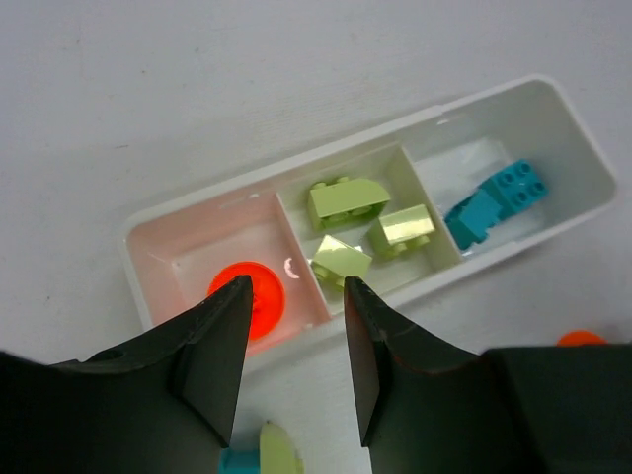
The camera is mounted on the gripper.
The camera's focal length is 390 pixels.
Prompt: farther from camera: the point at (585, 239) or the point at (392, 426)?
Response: point at (585, 239)

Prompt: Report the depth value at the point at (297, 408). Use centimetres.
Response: 24.1

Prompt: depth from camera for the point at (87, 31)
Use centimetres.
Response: 30.1

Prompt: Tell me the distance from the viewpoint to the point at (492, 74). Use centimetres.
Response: 31.9

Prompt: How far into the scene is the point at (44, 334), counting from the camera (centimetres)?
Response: 24.1

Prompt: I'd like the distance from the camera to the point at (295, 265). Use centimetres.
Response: 26.0

